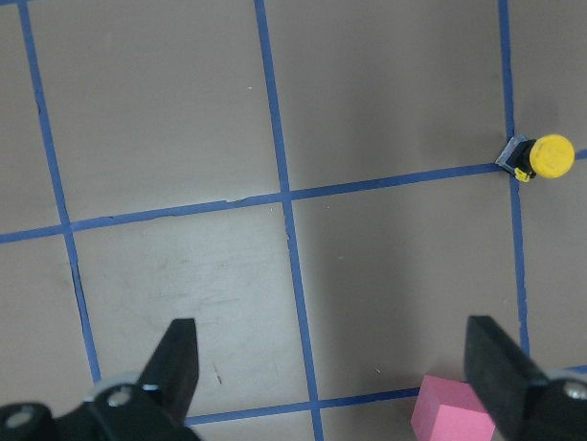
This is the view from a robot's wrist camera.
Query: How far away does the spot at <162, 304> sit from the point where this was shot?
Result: 496 millimeters.
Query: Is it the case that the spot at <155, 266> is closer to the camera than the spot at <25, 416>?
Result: No.
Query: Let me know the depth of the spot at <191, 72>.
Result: 458 millimeters.
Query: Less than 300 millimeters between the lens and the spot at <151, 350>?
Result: No.
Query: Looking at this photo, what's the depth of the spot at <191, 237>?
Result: 484 millimeters.
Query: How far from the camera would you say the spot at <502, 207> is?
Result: 472 millimeters.
